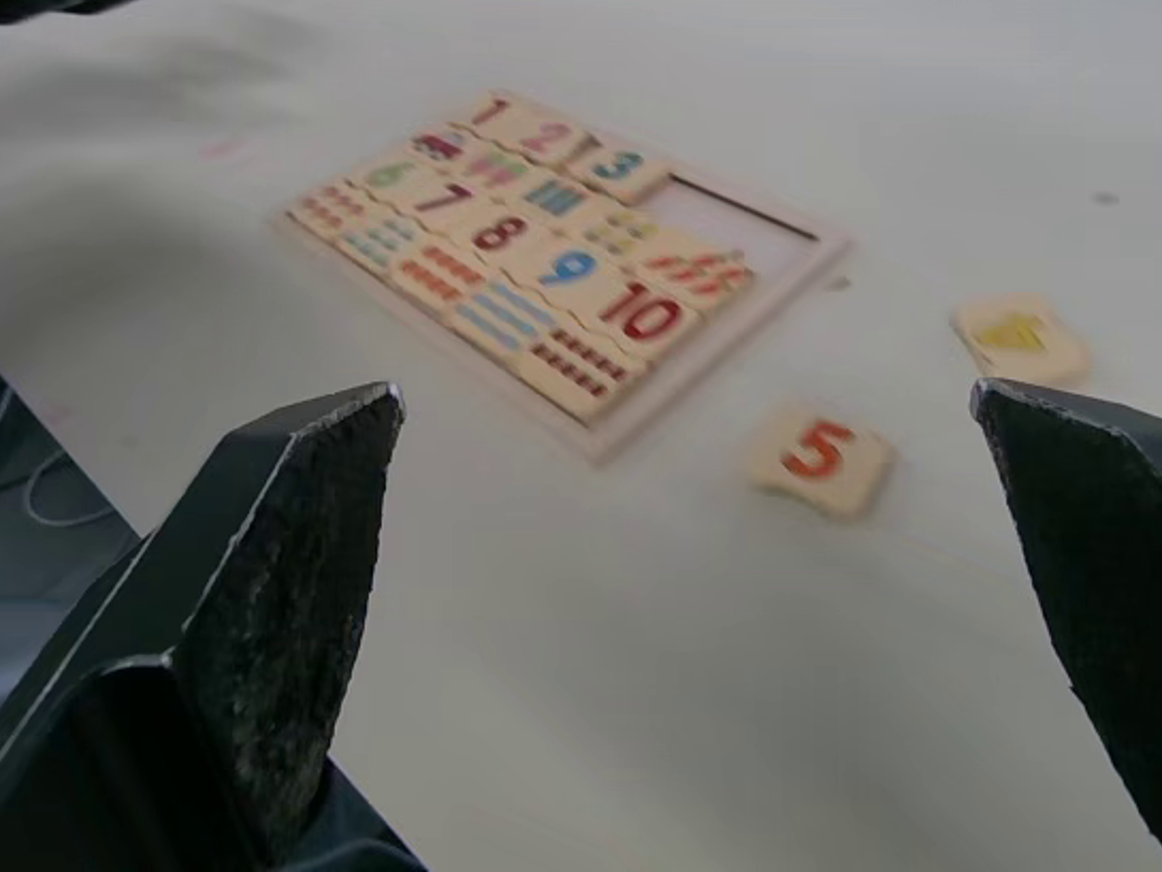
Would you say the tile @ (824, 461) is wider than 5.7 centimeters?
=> Nope
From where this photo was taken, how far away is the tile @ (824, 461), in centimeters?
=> 22.9 centimeters
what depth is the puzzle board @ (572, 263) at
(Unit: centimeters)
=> 30.0 centimeters
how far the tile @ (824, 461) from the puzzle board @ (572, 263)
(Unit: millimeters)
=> 119 millimeters
